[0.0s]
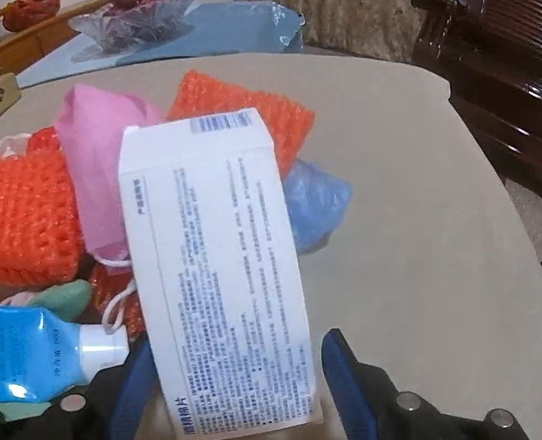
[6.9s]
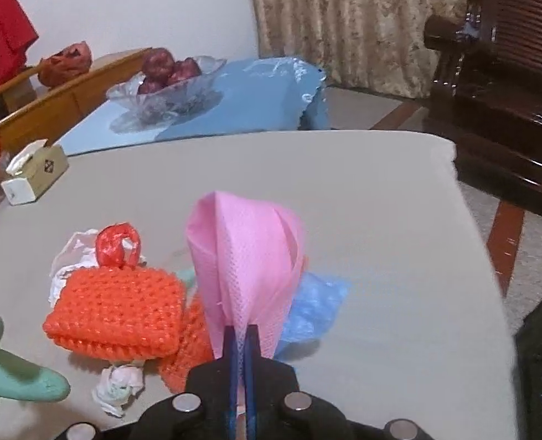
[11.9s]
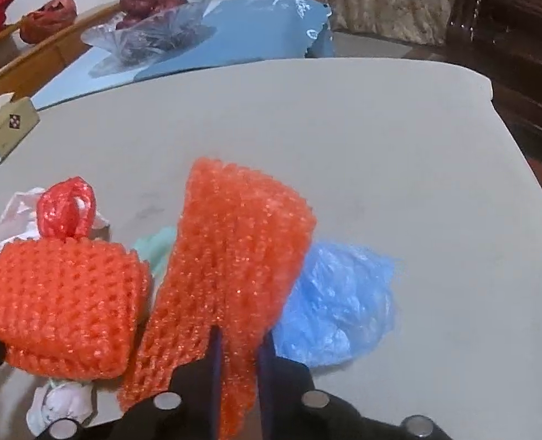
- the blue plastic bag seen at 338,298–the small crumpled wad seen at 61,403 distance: 5.7 in
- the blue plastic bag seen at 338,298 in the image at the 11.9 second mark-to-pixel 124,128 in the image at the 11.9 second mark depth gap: 9.0 in
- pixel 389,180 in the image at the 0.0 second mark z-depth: 9.5 in
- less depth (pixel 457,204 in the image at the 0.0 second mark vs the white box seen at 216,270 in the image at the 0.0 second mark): the white box seen at 216,270 in the image at the 0.0 second mark
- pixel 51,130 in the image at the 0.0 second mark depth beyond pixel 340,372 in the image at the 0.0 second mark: 4.3 in
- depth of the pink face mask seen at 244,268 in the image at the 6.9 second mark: 4.4 in
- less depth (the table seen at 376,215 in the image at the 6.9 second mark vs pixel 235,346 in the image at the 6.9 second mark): pixel 235,346 in the image at the 6.9 second mark
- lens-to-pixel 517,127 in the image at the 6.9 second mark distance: 36.9 in
